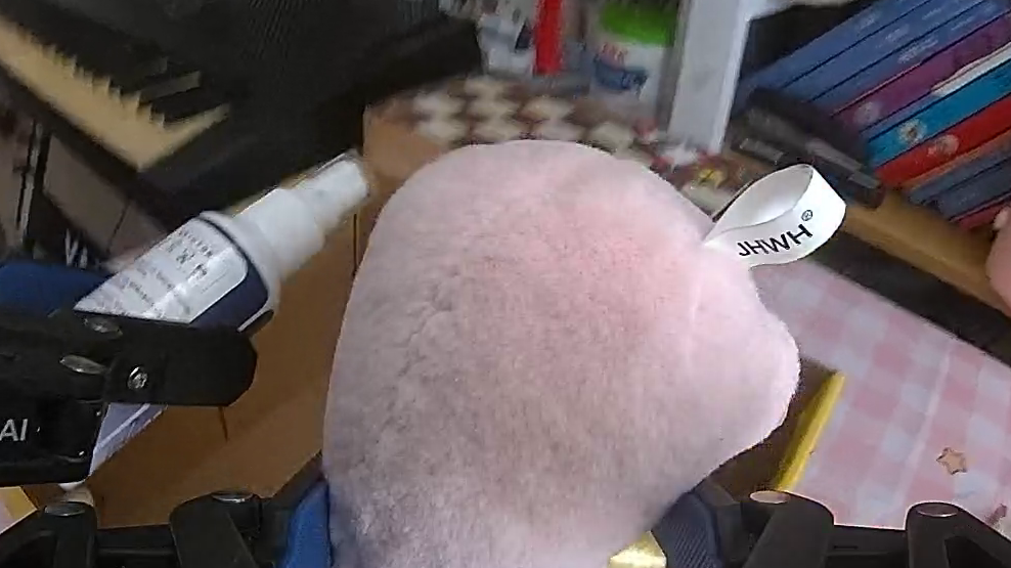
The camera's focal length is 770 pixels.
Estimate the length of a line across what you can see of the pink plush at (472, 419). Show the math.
Real size ≈ 7.4 cm
Opposite edges: (334, 554), (693, 205)
Size in the image = √((693 − 334)² + (554 − 205)²) = 501 px
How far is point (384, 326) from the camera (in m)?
0.11
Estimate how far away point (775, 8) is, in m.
0.54
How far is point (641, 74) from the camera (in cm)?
64.8
